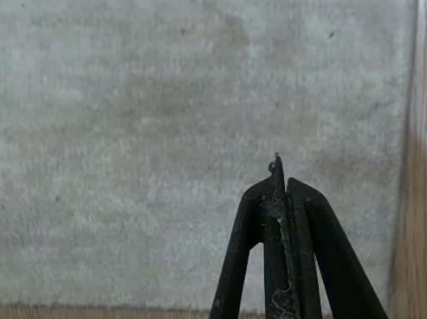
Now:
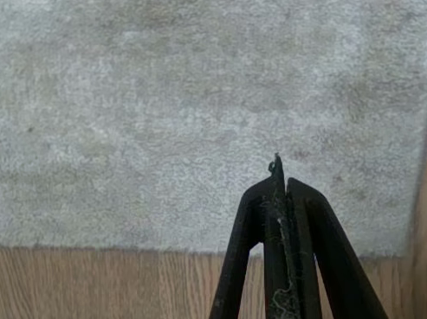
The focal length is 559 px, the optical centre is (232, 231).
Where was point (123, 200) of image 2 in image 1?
[134, 261]
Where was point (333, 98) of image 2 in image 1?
[317, 172]
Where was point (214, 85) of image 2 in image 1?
[216, 161]
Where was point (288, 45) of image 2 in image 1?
[278, 128]
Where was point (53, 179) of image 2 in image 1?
[73, 242]
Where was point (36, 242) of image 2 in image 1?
[54, 300]
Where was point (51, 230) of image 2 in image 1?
[69, 288]
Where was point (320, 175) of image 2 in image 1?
hidden
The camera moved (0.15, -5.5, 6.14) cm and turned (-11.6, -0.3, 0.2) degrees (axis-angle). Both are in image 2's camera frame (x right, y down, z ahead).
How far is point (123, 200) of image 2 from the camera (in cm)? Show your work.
Same point in image 1: (134, 261)
Lens distortion: small
Corrected for the turn = (134, 261) rotated by (11.6, 0.3, -0.2) degrees = (136, 148)
Shift in y = 148 - 200 = -52 px
Pixels from centre = 148 - 231 = -83 px
Depth = (focal length * move down - pixels from centre * move ahead) / shift = (559 * (-5.5) - (-83) * 6.14) / (-52) = (-3074.5 - (-509.62)) / (-52) = -2564.88 / (-52) = 49.3 cm
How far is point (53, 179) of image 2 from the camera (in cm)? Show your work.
Same point in image 1: (73, 242)
Lens distortion: small
Corrected for the turn = (73, 242) rotated by (11.6, 0.3, -0.2) degrees = (73, 128)
Shift in y = 128 - 179 = -51 px
Pixels from centre = 128 - 231 = -103 px
Depth = (focal length * move down - pixels from centre * move ahead) / shift = (559 * (-5.5) - (-103) * 6.14) / (-51) = (-3074.5 - (-632.42)) / (-51) = -2442.08 / (-51) = 47.9 cm
